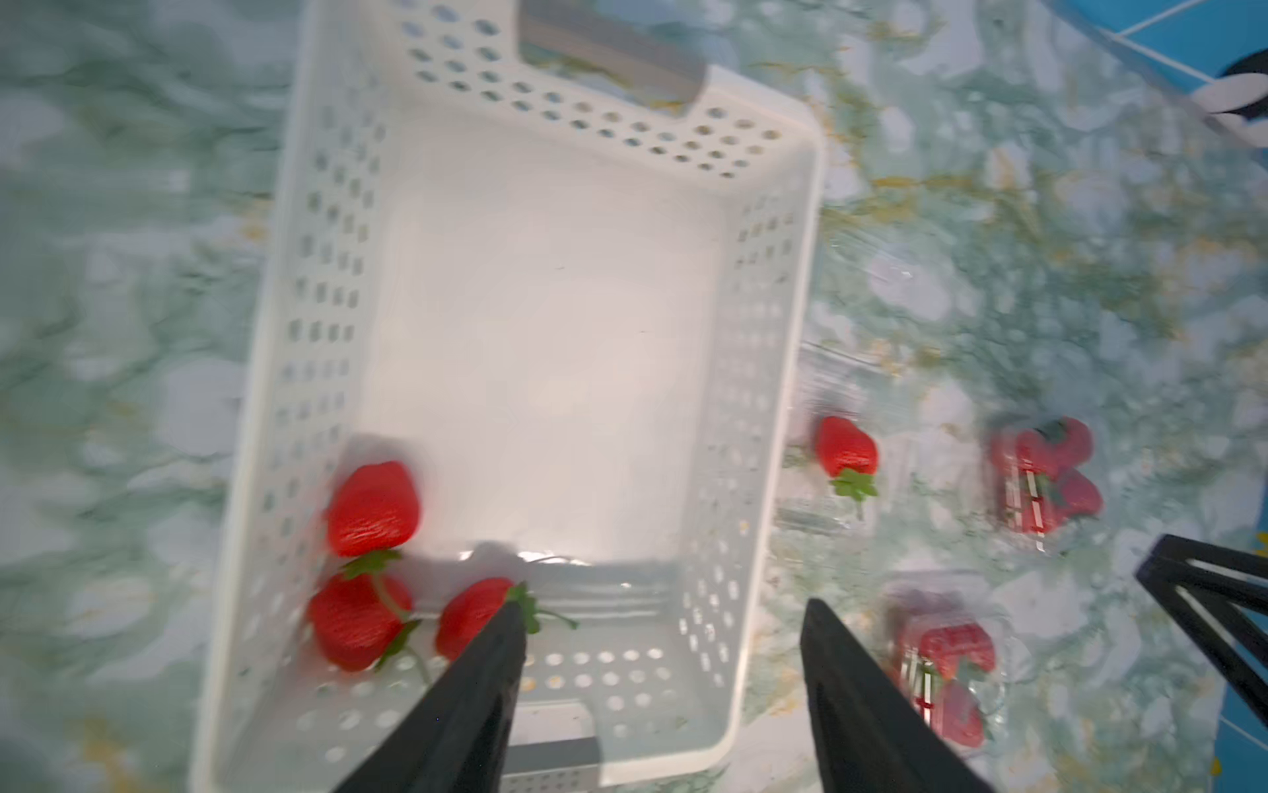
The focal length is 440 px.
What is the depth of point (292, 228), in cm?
16.5
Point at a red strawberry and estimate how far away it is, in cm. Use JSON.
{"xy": [372, 516], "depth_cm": 22.3}
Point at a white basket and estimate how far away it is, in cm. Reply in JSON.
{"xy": [535, 295], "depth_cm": 26.2}
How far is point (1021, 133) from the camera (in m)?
0.375
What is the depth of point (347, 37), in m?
0.178
